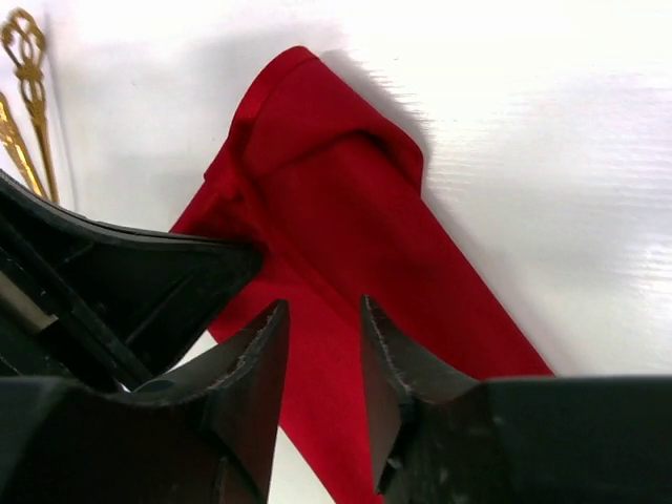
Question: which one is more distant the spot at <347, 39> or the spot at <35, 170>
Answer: the spot at <35, 170>

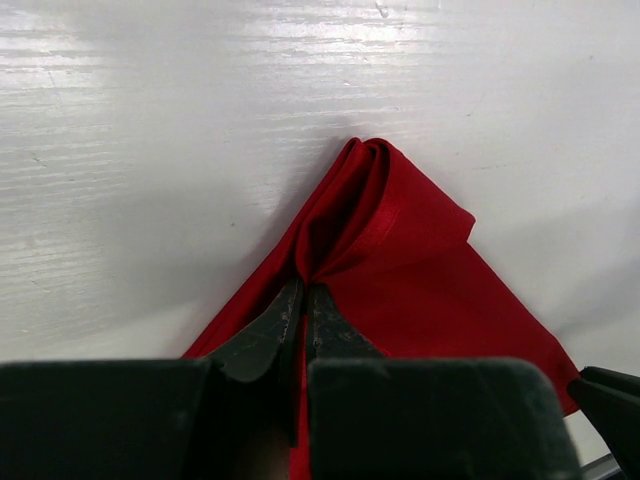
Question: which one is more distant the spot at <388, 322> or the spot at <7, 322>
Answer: the spot at <388, 322>

